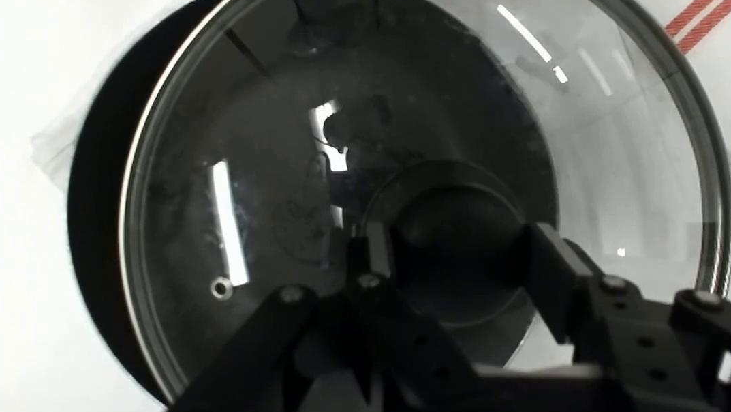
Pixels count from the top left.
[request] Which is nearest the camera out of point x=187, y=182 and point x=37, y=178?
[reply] Point x=187, y=182.
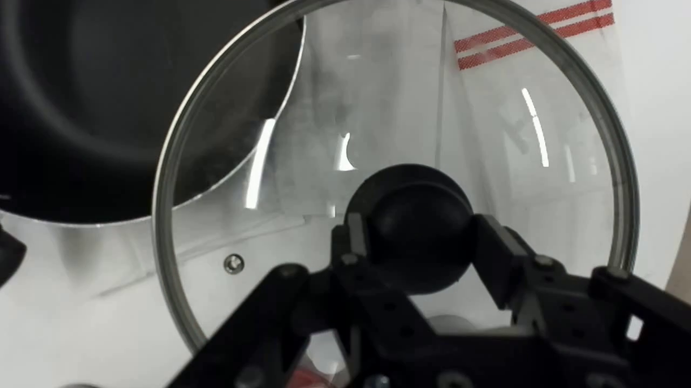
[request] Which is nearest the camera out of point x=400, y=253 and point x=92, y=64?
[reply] Point x=400, y=253.
